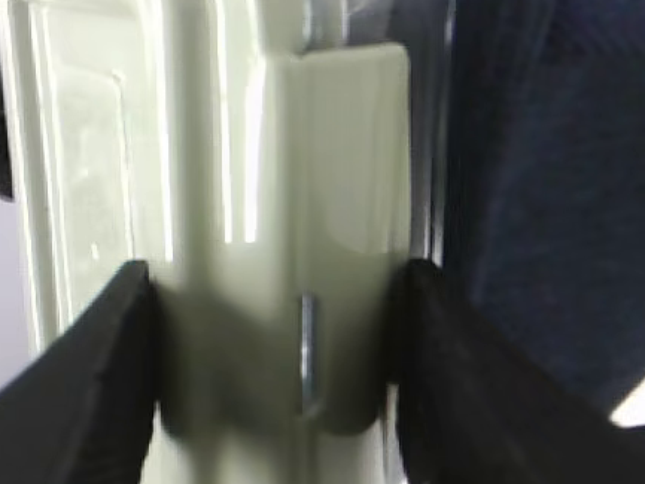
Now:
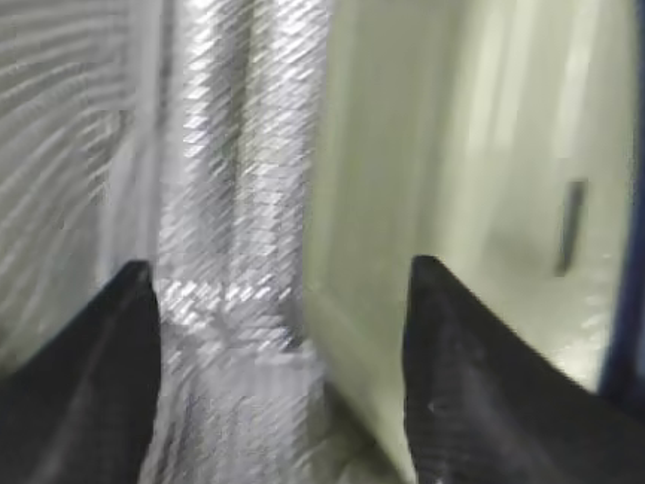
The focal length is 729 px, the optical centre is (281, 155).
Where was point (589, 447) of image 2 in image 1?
on the gripper
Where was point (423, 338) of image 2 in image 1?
on the gripper
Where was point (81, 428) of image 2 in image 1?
on the gripper
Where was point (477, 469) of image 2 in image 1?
on the gripper
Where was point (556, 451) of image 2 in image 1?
on the gripper
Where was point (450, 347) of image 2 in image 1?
on the gripper
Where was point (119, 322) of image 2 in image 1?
on the gripper
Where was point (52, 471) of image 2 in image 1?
on the gripper
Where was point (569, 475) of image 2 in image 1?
on the gripper
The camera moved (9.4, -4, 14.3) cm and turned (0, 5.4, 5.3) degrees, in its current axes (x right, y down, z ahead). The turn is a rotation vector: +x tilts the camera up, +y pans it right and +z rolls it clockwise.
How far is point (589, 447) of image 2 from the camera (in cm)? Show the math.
Match in image 1: it moves with the camera, so can't triangulate
Depth ≈ 6.9 cm
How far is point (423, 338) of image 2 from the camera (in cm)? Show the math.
Match in image 1: it moves with the camera, so can't triangulate
Depth ≈ 10.4 cm
